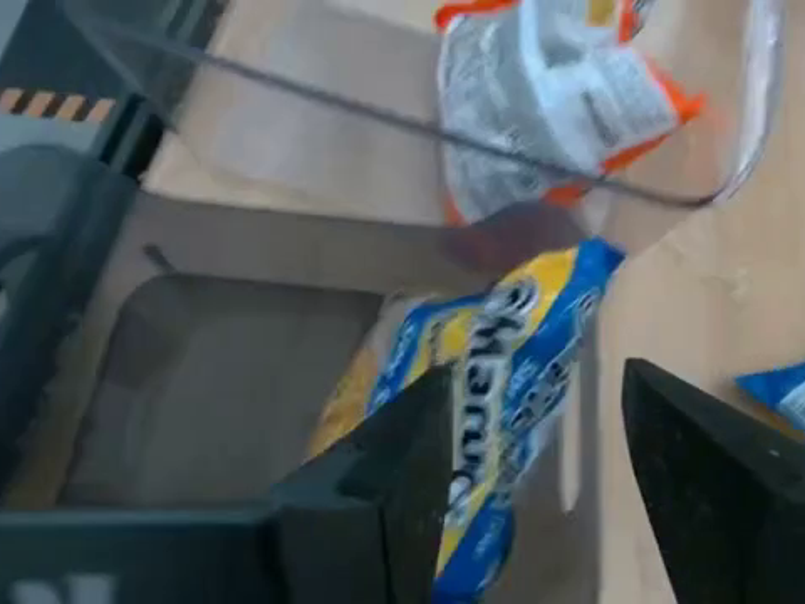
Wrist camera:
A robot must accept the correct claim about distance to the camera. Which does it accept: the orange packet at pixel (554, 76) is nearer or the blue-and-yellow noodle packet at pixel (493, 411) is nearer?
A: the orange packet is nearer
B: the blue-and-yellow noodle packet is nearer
B

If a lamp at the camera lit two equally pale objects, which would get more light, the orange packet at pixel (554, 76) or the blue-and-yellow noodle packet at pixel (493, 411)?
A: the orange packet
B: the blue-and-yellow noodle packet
B

